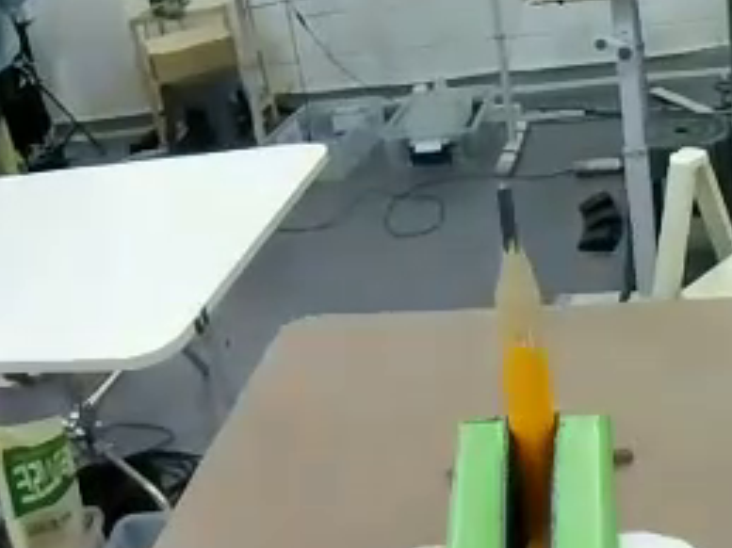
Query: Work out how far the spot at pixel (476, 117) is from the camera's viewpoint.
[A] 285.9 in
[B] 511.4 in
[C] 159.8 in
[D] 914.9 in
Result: C
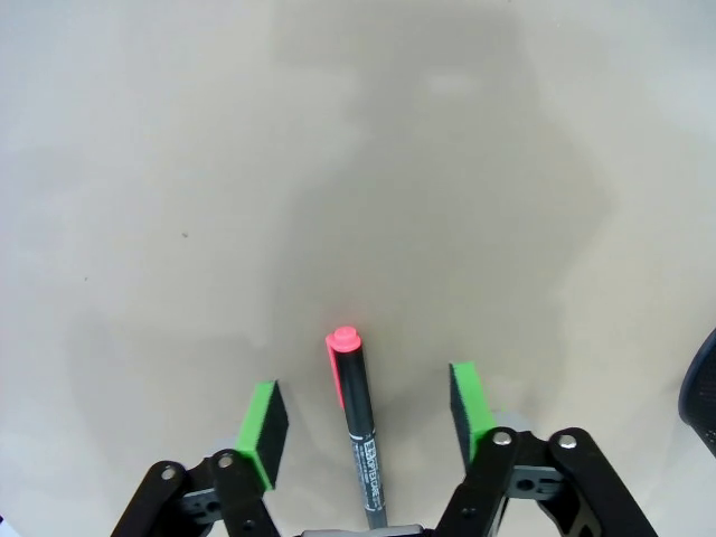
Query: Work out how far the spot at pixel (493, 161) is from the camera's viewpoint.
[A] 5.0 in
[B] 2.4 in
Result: A
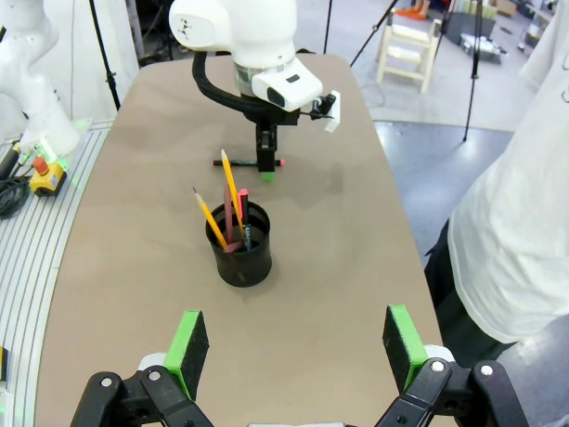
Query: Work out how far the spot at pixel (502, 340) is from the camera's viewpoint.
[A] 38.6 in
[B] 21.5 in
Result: B
